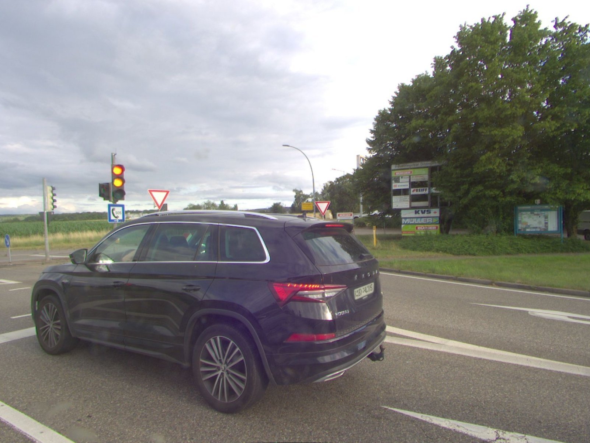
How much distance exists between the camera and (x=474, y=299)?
7.83m

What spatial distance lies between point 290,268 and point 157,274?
1456mm

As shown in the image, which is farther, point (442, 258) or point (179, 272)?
point (442, 258)

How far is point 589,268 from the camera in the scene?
468 inches

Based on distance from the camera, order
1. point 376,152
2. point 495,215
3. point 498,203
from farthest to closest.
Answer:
point 376,152 → point 495,215 → point 498,203

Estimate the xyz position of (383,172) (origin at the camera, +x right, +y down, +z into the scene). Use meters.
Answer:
(6.43, -3.41, 26.51)

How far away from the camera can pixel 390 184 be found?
90.3ft

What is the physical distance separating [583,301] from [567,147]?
1726 cm

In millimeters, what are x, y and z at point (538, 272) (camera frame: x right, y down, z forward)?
(7312, 1476, 10989)

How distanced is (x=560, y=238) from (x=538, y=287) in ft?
44.9

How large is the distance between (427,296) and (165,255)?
20.1 feet

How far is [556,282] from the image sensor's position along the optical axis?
9246 mm

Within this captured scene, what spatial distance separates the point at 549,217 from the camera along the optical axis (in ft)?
63.0

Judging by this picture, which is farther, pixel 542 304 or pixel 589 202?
pixel 589 202

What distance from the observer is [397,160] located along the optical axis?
24.9 m

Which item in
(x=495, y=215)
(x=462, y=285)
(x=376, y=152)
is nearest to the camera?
(x=462, y=285)

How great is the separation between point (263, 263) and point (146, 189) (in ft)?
38.7

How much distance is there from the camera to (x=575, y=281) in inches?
372

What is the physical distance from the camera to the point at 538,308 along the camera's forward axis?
7.01 meters

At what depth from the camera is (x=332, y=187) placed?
2199 inches

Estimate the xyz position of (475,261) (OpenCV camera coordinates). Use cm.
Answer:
(725, 154, 1464)

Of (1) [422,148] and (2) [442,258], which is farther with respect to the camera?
(1) [422,148]

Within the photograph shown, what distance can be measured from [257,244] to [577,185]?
20.4m
